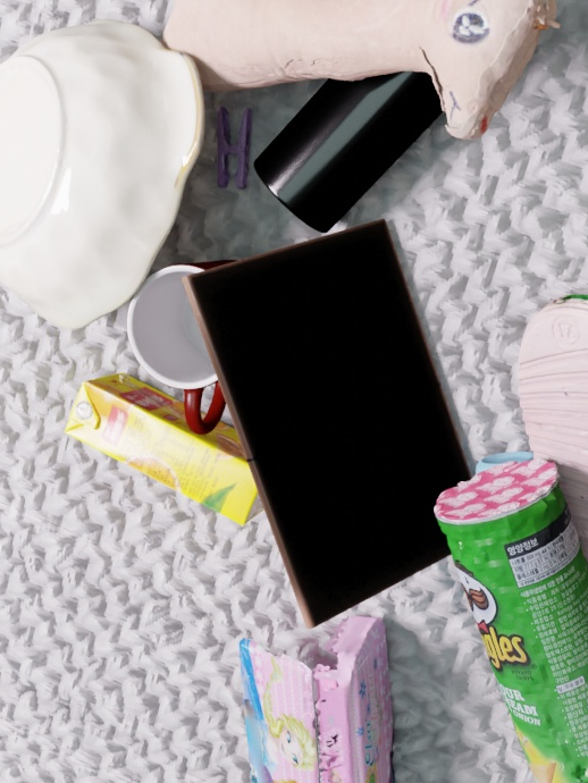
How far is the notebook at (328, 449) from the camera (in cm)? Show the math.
Edge pixels: (279, 248), (395, 584)
True span ≈ 21.1 cm
Apparent span = √((395 - 279)² + (584 - 248)²) = 355 px
Focal length ≈ 1040 px
Depth = focal length · true span / apparent span = 1040 · 21.1 / 355 = 61.8 cm
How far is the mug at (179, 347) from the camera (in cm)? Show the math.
Edge pixels: (207, 261), (201, 435)
True span ≈ 10.8 cm
Apparent span = √((207 - 201)² + (435 - 261)²) = 174 px
Depth = focal length · true span / apparent span = 1040 · 10.8 / 174 = 64.6 cm
